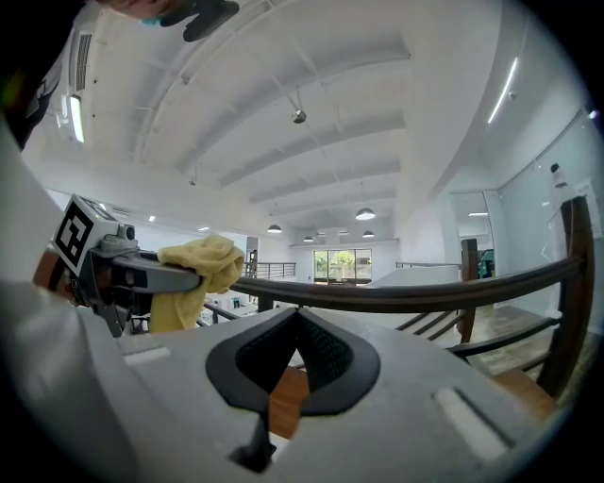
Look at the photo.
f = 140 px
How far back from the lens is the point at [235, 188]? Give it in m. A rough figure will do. 4.51 m
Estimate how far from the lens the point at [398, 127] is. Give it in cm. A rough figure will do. 206 cm
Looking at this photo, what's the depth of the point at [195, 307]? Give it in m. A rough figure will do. 0.14 m
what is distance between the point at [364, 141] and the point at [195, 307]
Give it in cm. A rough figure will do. 364 cm
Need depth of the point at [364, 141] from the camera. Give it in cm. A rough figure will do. 260 cm
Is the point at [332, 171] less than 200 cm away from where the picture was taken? nope
